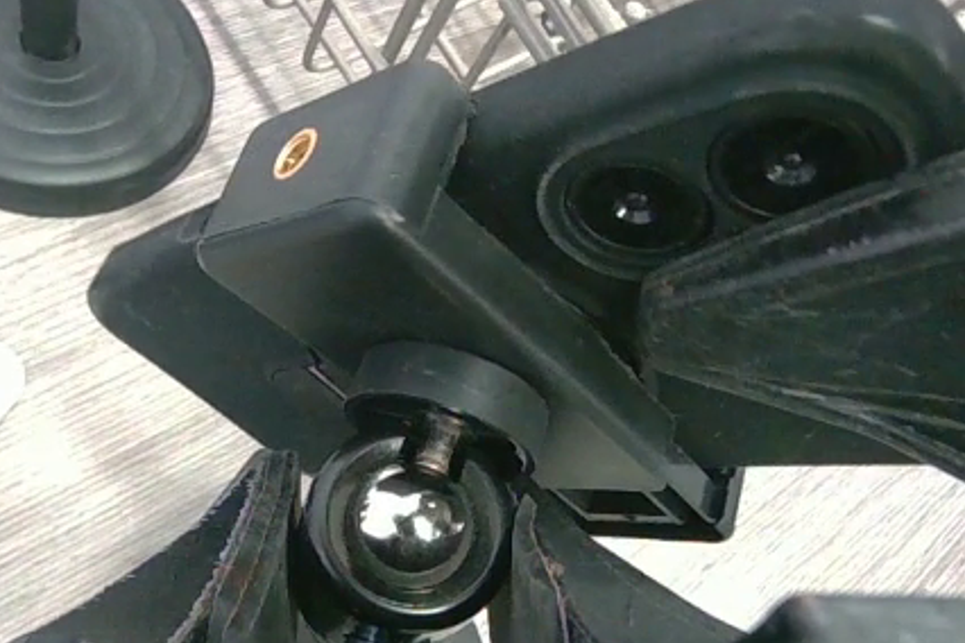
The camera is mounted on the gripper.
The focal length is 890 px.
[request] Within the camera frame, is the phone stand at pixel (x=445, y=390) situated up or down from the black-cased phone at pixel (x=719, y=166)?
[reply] down
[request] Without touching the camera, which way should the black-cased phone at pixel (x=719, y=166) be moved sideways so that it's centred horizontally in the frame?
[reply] left
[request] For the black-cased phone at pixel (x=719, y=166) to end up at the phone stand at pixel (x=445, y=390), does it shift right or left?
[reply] left
